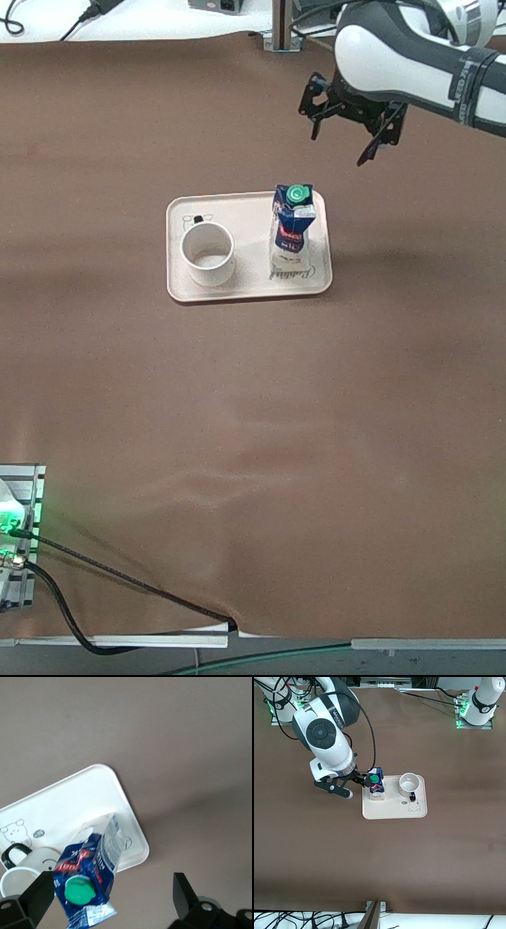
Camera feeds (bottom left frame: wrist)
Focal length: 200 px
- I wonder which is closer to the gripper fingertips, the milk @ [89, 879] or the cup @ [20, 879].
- The milk
